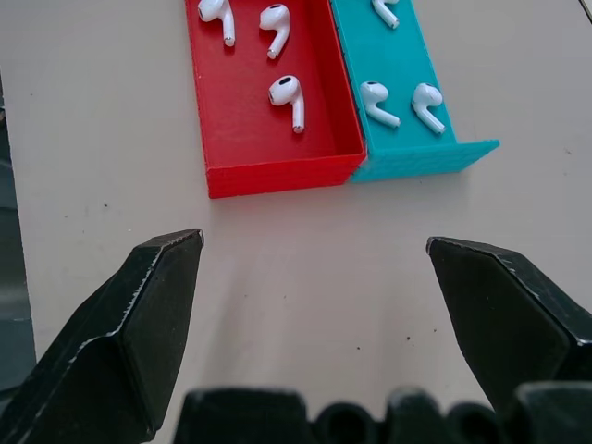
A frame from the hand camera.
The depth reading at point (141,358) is 2.4in.
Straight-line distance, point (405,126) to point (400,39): 2.4in.
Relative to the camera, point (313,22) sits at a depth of 8.2in.
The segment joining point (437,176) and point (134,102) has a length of 6.5in.
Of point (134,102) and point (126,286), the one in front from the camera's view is point (126,286).
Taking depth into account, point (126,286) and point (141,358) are 0.5in apart.
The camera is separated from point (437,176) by 7.9in.
